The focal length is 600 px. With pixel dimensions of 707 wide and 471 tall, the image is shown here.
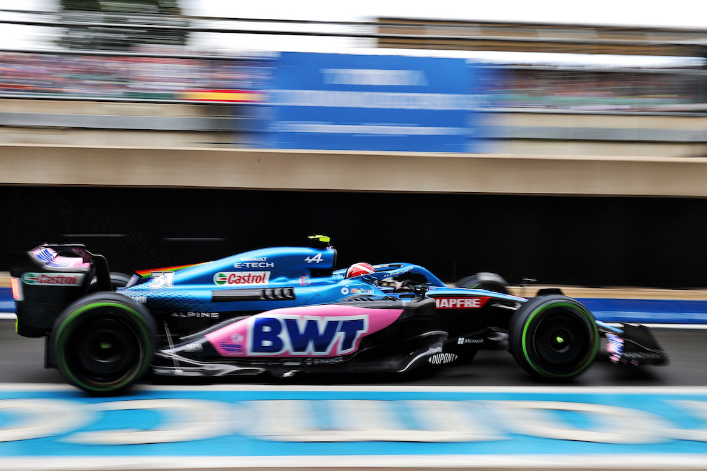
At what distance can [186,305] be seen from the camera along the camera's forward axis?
4.51 m

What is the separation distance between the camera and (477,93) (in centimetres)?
792

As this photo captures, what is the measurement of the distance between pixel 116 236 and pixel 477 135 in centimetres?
471

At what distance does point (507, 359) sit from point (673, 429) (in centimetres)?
161

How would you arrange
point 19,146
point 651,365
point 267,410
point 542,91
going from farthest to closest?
point 542,91, point 19,146, point 651,365, point 267,410

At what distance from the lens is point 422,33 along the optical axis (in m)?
9.48

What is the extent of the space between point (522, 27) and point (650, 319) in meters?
4.92

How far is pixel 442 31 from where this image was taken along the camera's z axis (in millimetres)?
9515

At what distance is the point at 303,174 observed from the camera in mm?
7543

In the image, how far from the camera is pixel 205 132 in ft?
27.9

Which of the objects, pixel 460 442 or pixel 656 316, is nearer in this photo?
pixel 460 442

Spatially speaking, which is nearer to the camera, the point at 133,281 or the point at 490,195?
the point at 133,281

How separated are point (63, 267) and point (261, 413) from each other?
1788 mm

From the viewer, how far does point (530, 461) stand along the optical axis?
128 inches

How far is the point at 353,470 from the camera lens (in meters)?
3.06

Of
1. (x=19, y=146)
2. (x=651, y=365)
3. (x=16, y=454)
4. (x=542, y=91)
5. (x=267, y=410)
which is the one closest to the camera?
(x=16, y=454)

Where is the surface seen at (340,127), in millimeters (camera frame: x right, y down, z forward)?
(-169, -1366, 7634)

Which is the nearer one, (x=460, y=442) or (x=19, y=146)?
(x=460, y=442)

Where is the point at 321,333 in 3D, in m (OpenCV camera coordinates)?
(-0.22, 0.68, 4.21)

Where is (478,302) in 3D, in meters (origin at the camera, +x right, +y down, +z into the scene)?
(0.98, 0.53, 4.75)

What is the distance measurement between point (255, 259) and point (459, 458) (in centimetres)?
227

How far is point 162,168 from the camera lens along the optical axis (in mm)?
7427

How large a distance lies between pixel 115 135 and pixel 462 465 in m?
7.19
